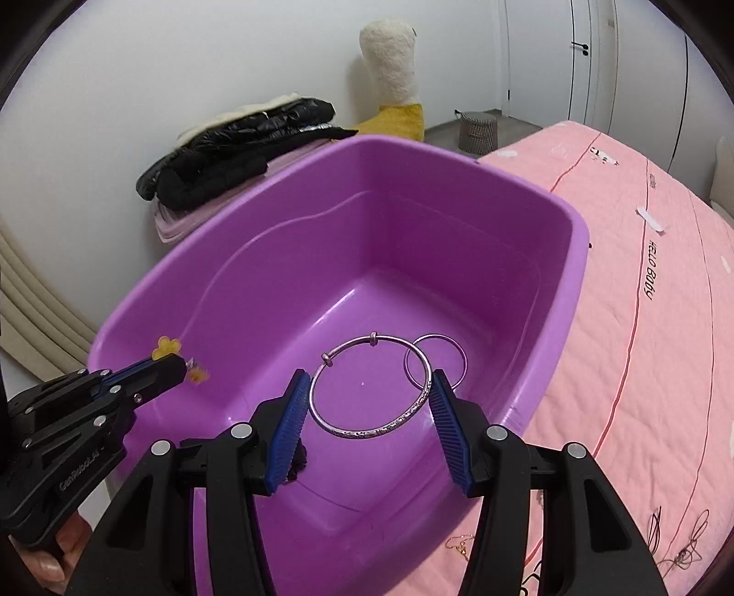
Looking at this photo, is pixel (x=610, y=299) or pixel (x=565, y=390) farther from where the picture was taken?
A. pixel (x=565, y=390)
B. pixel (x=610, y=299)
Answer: B.
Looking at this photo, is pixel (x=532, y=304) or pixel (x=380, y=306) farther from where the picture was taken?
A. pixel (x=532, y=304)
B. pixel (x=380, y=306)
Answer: B.
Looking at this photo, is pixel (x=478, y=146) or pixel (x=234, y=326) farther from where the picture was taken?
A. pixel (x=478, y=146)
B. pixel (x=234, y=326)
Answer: A.
